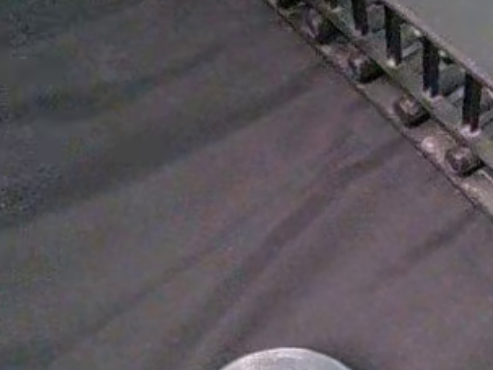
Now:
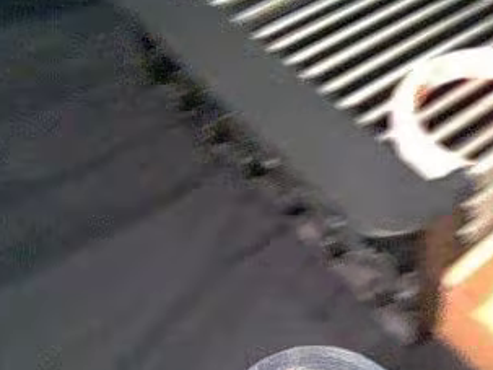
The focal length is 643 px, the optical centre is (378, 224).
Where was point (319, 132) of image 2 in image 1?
[480, 9]
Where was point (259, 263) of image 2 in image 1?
[376, 179]
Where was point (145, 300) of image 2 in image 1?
[249, 217]
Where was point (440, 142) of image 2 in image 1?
out of view
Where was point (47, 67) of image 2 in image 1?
out of view
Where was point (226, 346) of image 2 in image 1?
[343, 272]
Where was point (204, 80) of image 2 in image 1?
out of view
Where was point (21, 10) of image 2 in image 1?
out of view
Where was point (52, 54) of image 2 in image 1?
out of view
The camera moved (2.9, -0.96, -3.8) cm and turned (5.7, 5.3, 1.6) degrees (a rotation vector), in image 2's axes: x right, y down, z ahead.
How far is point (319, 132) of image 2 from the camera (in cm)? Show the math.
In image 1: (480, 9)
Lens distortion: small
With the camera's turn undone = (480, 9) rotated by (-5.7, -5.3, -1.6) degrees = (413, 78)
Disparity in x = 413 − 319 = 94 px
Pixels from centre = 413 − 378 = 35 px
Depth = (focal length × move right − pixels from centre × move ahead) ÷ disparity = (643 × 2.9 − 35 × (-3.8)) ÷ 94 = (1864.7 − (-133)) ÷ 94 = 1997.7 ÷ 94 = 21.3 cm
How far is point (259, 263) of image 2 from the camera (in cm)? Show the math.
In image 1: (376, 179)
Lens distortion: small
With the camera's turn undone = (376, 179) rotated by (-5.7, -5.3, -1.6) degrees = (316, 244)
Disparity in x = 316 − 259 = 57 px
Pixels from centre = 316 − 378 = -62 px
Depth = (focal length × move right − pixels from centre × move ahead) ÷ disparity = (643 × 2.9 − (-62) × (-3.8)) ÷ 57 = (1864.7 − 235.6) ÷ 57 = 1629.1 ÷ 57 = 28.6 cm
